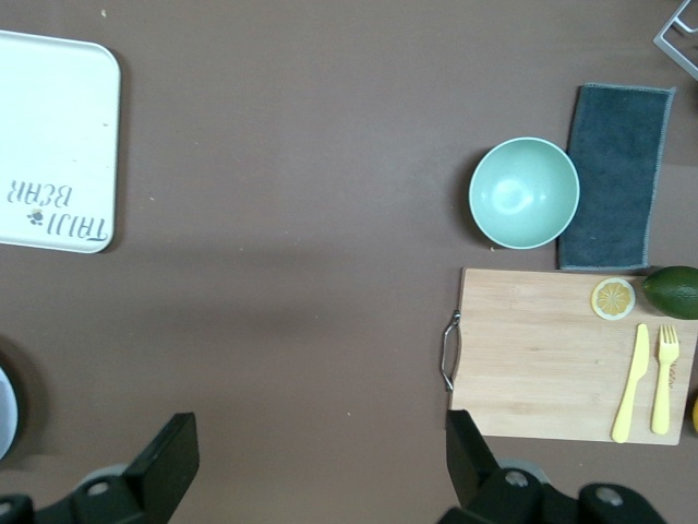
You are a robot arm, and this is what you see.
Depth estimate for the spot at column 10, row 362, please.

Close to 58.5 cm.

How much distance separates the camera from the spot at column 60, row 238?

Around 55.9 cm.

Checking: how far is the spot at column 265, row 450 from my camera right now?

That's 60.5 cm.

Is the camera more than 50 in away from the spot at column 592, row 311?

No.

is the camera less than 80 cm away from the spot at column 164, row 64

Yes.

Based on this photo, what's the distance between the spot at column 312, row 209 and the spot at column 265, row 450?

35.1 cm or so.

